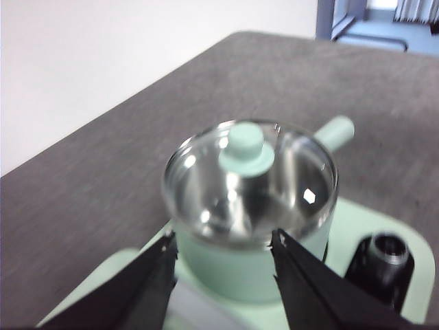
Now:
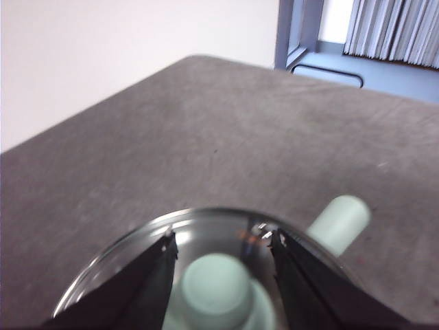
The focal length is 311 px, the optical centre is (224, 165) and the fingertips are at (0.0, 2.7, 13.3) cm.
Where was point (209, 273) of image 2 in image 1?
[243, 131]
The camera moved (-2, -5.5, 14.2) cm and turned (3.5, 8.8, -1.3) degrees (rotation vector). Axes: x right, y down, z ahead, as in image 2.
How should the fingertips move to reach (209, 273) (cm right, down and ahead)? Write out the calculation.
Same point in image 1: (243, 131)
Lens distortion: small
Corrected for the turn = (243, 131) rotated by (-3.5, -8.8, 1.3) degrees = (196, 150)
Parallax in y = 150 − 273 = -123 px
Pixels from centre = 150 − 165 = -15 px
Depth = (focal length × move down − pixels from centre × move ahead) / parallax = (311 × (-5.5) − (-15) × 14.2) / (-123) = (-1710.5 − (-213)) / (-123) = -1497.5 / (-123) = 12.2 cm
Right of the camera = (x − centre x) × depth / focal length = (209 − 224) × 12.2 / 311 = -0.6 cm
Down from the camera = (y − centre y) × depth / focal length = (273 − 165) × 12.2 / 311 = 4.2 cm
From the fingertips = (right, down, depth) − fingertips = (-0.6, 4.2, 12.2) − (0.0, 2.7, 13.3) = (-0.6, 1.5, -1.1) cm
Is that point where the fingertips would close? maybe
